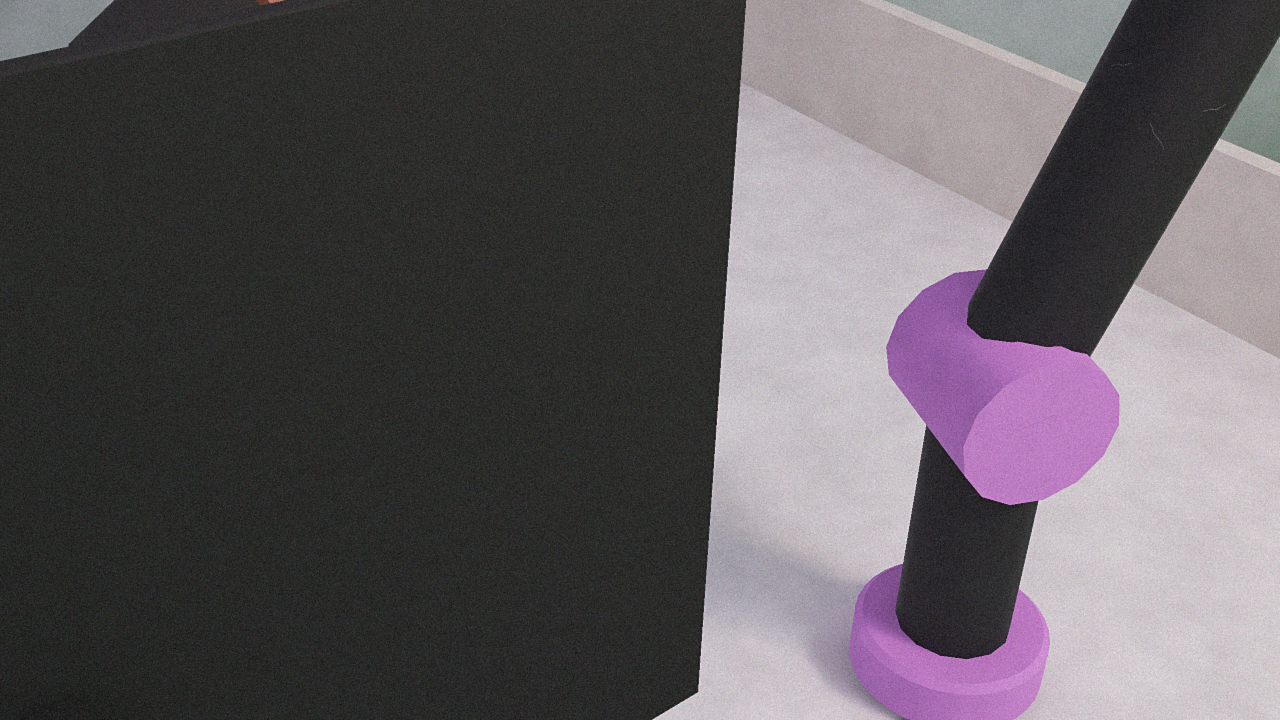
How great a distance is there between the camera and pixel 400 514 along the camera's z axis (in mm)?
461

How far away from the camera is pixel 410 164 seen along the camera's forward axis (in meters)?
0.403

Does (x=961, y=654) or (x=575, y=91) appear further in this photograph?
(x=961, y=654)

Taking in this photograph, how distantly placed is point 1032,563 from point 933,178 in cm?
53.3

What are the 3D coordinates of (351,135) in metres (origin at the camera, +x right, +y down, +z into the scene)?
(-0.077, -0.060, 0.386)

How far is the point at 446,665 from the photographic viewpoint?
50.9 cm

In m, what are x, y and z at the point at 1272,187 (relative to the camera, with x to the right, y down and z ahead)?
(0.461, -0.126, 1.059)

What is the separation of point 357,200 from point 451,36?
2.02 inches

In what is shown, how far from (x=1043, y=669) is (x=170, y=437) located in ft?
1.783

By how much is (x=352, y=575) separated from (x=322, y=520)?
0.028 m

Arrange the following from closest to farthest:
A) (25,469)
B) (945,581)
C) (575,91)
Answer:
1. (25,469)
2. (575,91)
3. (945,581)

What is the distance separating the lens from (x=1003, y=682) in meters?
0.761

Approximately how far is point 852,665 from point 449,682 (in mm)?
354

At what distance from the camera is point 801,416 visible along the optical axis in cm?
101.8

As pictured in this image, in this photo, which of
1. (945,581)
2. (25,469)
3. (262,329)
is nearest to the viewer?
(25,469)

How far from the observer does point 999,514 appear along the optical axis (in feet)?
2.361

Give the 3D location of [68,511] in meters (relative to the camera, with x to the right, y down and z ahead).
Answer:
(-0.150, 0.040, 0.381)

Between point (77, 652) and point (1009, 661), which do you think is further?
point (1009, 661)

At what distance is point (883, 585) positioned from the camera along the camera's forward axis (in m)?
0.820

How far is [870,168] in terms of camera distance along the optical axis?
53.45 inches

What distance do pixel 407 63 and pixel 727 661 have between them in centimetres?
50.8

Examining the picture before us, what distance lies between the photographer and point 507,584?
1.675 ft
